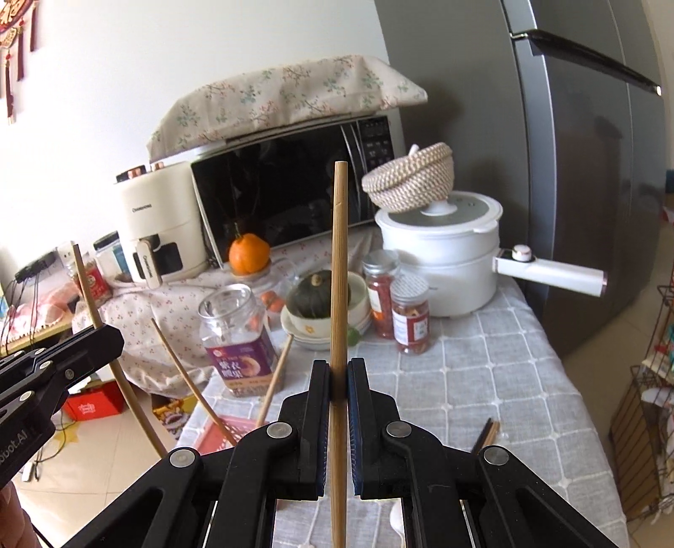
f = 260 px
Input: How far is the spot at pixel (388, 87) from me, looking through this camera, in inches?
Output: Approximately 22.5 in.
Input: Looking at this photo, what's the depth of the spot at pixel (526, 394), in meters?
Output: Maybe 0.362 m.
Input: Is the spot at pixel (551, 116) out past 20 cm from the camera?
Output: yes
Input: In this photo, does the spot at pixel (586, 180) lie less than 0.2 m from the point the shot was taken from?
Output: no
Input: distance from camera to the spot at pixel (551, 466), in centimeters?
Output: I'd say 25.6 cm.
